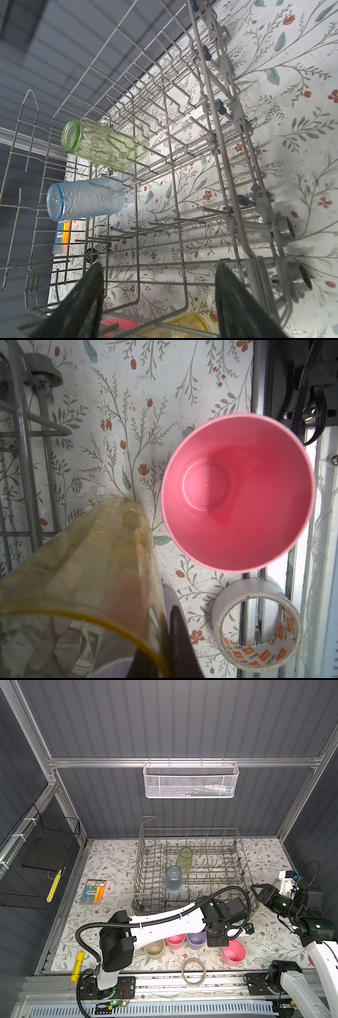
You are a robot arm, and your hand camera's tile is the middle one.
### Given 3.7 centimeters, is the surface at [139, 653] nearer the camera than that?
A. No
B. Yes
A

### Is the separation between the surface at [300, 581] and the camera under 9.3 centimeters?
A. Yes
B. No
B

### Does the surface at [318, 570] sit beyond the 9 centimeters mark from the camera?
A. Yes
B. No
A

